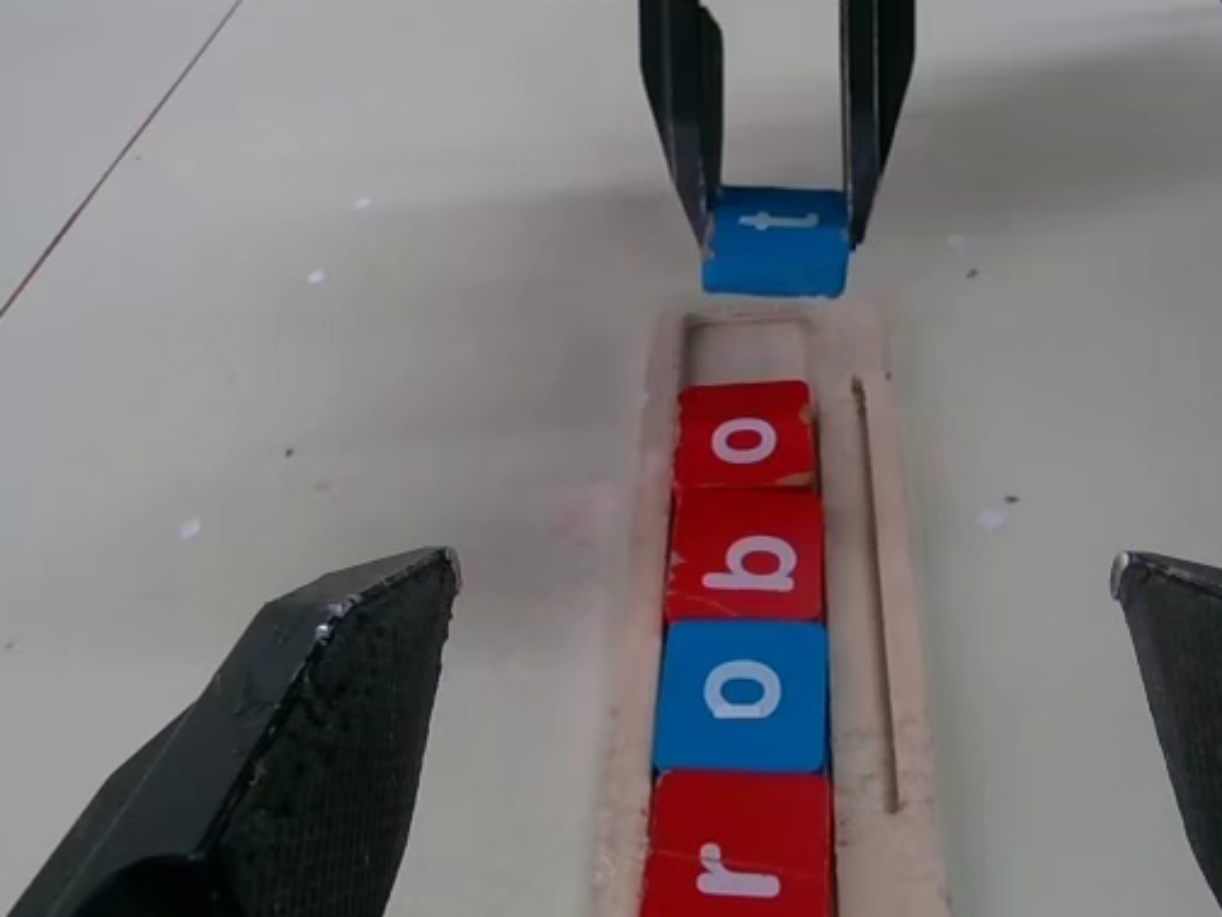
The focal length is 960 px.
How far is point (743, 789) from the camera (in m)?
0.159
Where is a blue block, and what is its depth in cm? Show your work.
Pixel: (745, 682)
Edges: (660, 697), (825, 697)
Apparent size = 825 - 660 = 165 px
Physical size ~ 2.9 cm
Depth = focal length * physical size / apparent size = 960 * 2.9 / 165 = 16.9 cm
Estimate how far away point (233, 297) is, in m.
0.269
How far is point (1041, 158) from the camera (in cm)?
27.4
